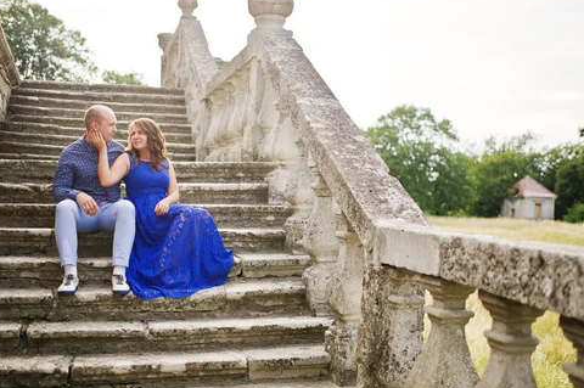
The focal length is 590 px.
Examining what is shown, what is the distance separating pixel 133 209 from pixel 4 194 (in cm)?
129

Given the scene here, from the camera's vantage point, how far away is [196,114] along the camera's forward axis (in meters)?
7.78

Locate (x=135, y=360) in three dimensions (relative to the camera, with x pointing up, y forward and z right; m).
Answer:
(-0.90, 3.14, -0.85)

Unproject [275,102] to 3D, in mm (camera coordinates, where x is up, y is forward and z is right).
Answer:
(679, 4393, -123)

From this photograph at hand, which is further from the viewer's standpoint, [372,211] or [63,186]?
[63,186]

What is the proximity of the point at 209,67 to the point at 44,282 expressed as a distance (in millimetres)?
4797

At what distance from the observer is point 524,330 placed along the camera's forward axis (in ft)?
6.23

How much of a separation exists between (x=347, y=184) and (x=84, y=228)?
1777 millimetres

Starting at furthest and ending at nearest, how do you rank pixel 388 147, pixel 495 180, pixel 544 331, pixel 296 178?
1. pixel 495 180
2. pixel 388 147
3. pixel 544 331
4. pixel 296 178

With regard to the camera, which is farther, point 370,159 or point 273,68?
point 273,68

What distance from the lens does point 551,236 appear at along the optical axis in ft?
56.2

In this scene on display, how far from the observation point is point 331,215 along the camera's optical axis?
3646 millimetres

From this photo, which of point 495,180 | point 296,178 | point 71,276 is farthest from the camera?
point 495,180

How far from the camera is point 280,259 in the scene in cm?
390

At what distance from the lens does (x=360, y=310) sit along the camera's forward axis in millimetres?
3011

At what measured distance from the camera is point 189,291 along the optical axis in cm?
356

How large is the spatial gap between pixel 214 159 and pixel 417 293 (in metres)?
4.14

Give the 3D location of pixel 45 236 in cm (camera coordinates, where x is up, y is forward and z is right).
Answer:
(-28, 383, -163)

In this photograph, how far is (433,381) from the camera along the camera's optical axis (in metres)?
2.23

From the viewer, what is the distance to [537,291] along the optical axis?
1.72 meters

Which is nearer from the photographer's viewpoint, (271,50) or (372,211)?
(372,211)

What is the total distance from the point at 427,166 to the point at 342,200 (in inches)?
1732

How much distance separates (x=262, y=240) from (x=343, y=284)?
3.62 feet
